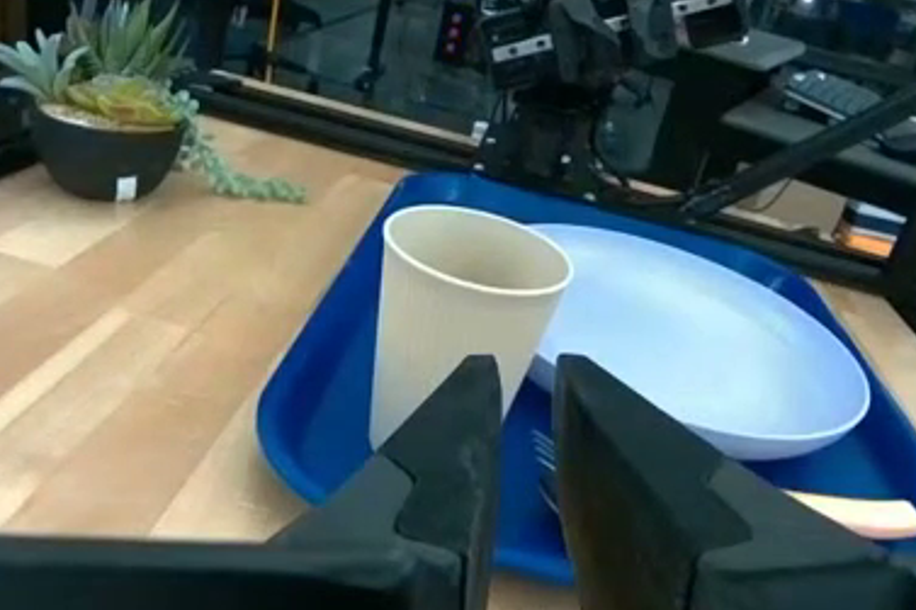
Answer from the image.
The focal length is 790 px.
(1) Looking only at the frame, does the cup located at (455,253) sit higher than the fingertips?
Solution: Yes.
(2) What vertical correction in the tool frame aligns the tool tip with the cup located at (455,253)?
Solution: 0.069 m down.
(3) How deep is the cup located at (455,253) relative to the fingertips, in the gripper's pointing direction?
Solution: 0.246 m.
